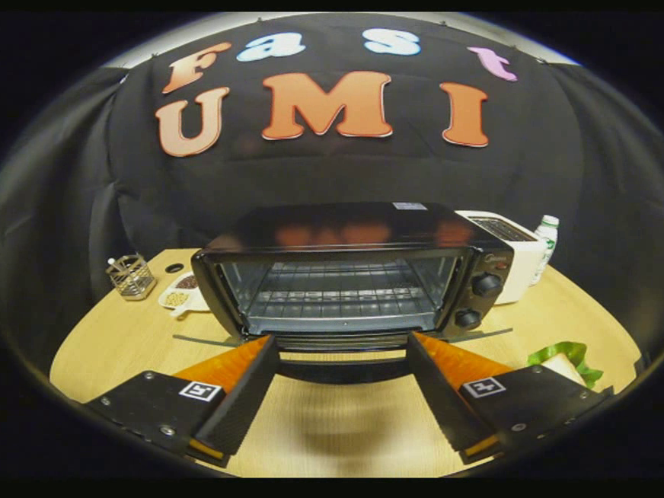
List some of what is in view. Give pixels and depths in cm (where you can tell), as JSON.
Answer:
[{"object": "food", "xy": [563, 364]}, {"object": "plastic bottle", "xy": [545, 245], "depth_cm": 31.5}, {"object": "black toaster oven", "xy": [351, 276]}, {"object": "wire basket", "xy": [132, 276]}]

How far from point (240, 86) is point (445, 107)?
58.4 centimetres

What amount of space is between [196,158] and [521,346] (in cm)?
97.3

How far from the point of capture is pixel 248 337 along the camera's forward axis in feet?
1.099

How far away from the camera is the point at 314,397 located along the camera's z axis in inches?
10.18

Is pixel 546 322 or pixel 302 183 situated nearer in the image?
pixel 546 322

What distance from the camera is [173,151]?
0.648 m

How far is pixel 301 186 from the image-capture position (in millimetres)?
684

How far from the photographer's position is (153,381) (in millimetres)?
66

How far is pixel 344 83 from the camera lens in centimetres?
51.5

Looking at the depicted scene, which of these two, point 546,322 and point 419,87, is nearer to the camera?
point 546,322

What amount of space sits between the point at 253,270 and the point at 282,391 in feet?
0.724

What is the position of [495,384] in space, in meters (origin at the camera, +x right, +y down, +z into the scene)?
(0.060, 0.058, 0.064)

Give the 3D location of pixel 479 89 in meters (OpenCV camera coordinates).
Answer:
(0.424, -0.547, 0.484)

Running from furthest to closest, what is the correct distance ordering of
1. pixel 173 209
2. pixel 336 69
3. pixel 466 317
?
pixel 173 209
pixel 336 69
pixel 466 317

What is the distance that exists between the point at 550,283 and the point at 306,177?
75.7 cm

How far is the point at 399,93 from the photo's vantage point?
1.701ft

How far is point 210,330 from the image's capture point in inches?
15.18
